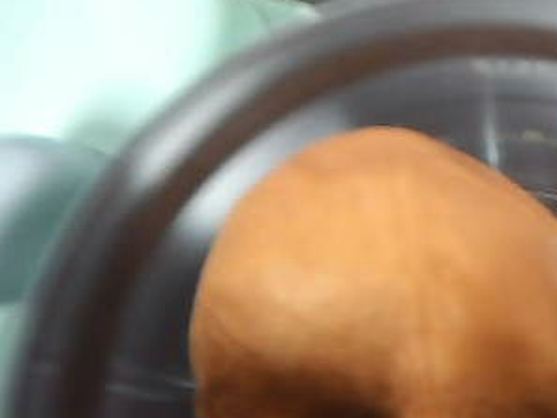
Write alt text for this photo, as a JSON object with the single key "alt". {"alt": "Blurry close-up of a smooth orange-brown object in front of a dark, round-rimmed object on a pale green background."}
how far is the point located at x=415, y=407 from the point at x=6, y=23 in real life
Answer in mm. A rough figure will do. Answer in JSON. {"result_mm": 184}
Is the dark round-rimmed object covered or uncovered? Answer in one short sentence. It looks uncovered, as its inside can be seen.
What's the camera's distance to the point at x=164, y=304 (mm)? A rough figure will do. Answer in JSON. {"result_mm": 151}
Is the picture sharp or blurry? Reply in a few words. Blurry and out of focus.
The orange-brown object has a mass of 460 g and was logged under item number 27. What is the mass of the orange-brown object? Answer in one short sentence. The orange-brown object has a mass of 460 g.
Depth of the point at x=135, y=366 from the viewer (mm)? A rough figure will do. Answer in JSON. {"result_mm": 152}
